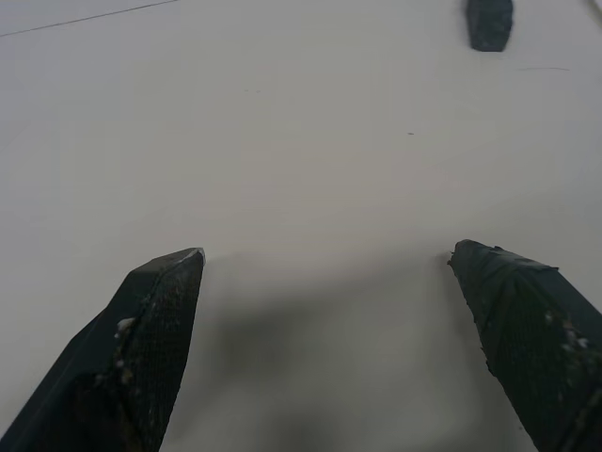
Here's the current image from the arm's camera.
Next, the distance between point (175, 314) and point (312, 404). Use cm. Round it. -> 4
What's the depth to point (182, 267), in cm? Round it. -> 9
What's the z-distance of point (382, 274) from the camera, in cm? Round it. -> 10
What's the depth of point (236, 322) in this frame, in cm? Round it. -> 10
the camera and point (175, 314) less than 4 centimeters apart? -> no
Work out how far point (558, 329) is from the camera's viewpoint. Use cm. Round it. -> 6
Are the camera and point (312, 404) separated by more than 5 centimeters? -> yes
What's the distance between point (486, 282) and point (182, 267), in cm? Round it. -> 7
